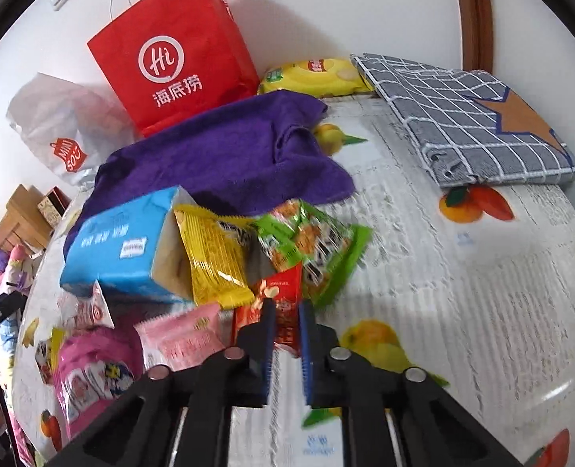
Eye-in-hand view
Operator: The yellow chip bag at (314,77) vs the yellow packet at (214,260), which is nearer the lens? Reply in plain English.
Robot: I'd say the yellow packet.
Operator: Give me the depth of the green packet at (314,244). A rough figure will do. Reply in plain English.
Robot: The green packet at (314,244) sits about 15 cm away.
Operator: How far away from the viewer does the spot at (421,341) sit? A rough figure will do. Reply in plain English.
Robot: Depth: 12 cm.
Operator: What distance separates the spot at (156,358) from the camera? A rough figure will do. Reply in plain English.
Robot: Approximately 13 cm.
Operator: depth of the spot at (169,188)
A rough figure will do. Reply in plain English.
Robot: That's 18 cm.
Operator: Estimate the distance between the camera and the red snack packet at (282,292). A rough figure will do. Reply in plain English.
Robot: Close to 13 cm.
Operator: Which is nearer to the camera, would you say: the pink packet at (187,332) or the spot at (194,131)? Reply in plain English.
Robot: The pink packet at (187,332) is closer to the camera.
Operator: Judging from the image, how far is the spot at (237,363) from the spot at (169,188)? A rough figure will do. Reply in plain English.
Robot: roughly 16 cm
